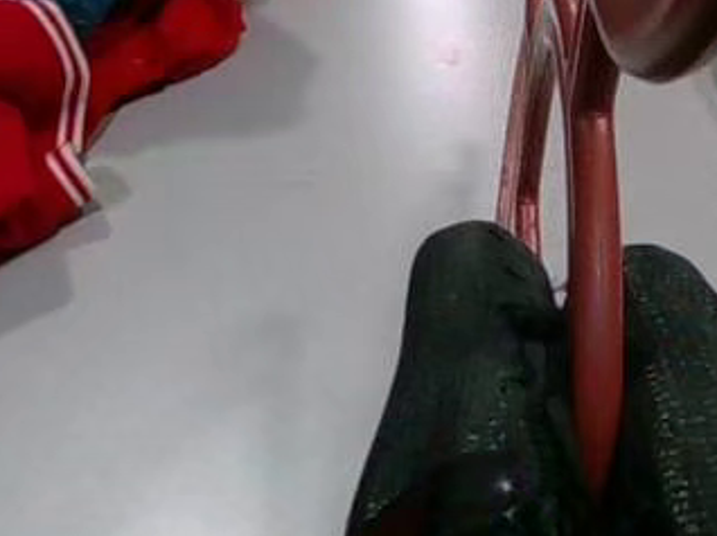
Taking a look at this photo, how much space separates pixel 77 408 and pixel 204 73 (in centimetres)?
20.8

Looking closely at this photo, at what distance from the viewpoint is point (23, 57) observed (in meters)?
0.333

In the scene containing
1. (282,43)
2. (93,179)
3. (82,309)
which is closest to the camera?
(82,309)

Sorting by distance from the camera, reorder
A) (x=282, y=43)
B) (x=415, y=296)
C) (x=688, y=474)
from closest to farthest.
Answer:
(x=688, y=474)
(x=415, y=296)
(x=282, y=43)

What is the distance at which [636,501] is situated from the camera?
0.060 m

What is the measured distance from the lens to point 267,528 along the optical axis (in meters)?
0.229

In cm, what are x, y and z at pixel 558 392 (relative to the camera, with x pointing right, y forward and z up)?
(1.5, 6.7, -0.9)

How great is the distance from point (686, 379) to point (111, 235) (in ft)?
0.951

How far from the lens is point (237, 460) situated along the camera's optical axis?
0.807ft

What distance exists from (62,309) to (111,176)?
7.7 centimetres

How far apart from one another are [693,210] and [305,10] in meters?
0.257

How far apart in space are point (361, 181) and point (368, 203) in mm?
16

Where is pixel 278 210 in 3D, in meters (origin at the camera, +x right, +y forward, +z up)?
(-0.028, 0.333, 0.021)

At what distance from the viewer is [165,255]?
320mm

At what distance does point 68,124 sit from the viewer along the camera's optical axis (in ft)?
1.177

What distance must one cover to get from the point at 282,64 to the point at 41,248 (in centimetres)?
15.3

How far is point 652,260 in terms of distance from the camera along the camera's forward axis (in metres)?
0.078

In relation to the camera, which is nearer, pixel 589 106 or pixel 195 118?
pixel 589 106

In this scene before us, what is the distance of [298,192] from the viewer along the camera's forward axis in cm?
34.1

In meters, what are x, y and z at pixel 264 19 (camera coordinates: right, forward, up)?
(-0.048, 0.475, 0.130)

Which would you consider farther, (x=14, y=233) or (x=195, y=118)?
(x=195, y=118)

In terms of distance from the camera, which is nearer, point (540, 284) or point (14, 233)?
point (540, 284)

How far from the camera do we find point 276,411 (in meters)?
0.258
